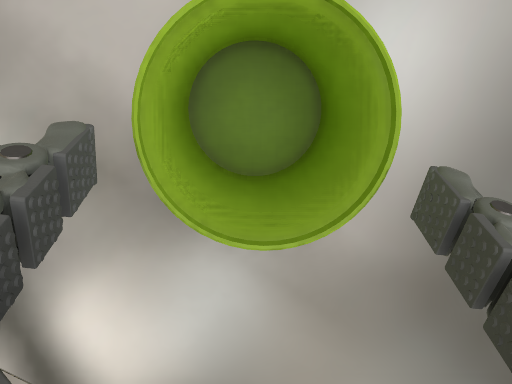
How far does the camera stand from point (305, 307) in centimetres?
27.1

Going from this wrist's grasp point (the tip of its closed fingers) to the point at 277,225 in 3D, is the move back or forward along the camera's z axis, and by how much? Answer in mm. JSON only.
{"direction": "forward", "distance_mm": 25}

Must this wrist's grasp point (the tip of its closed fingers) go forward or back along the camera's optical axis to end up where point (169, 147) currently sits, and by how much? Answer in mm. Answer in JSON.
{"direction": "forward", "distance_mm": 30}

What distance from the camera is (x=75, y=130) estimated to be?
0.130 m

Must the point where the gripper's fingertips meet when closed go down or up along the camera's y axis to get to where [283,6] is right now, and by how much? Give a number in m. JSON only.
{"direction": "up", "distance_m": 0.063}

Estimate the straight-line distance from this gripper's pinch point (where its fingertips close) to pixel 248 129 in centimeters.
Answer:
9.3

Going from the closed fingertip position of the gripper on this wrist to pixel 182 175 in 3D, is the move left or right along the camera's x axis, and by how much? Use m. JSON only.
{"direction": "left", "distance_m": 0.034}

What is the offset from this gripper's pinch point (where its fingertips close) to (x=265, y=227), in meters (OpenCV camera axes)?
(0.001, 0.022, 0.024)

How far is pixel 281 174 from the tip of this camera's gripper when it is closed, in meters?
0.089

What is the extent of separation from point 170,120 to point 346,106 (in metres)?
0.082

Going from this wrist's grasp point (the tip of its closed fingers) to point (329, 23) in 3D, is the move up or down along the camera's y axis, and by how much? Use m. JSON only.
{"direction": "up", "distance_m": 0.057}

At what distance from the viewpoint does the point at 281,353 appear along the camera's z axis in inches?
10.96

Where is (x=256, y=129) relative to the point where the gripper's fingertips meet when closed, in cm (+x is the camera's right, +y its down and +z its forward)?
(-0.2, -2.9, 8.9)

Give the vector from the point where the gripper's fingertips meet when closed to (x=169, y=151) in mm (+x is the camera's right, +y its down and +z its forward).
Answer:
(-39, -10, 29)

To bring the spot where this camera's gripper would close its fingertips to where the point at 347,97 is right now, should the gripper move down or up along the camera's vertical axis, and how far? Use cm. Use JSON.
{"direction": "up", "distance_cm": 3.7}

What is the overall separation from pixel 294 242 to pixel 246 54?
4.59 inches

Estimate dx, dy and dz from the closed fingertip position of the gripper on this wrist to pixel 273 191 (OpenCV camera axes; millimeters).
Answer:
(6, 7, 66)

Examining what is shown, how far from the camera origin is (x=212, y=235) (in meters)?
0.160

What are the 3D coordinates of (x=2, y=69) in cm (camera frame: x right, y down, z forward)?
(-13.7, -6.6, 22.5)

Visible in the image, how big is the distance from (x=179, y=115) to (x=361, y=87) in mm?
90
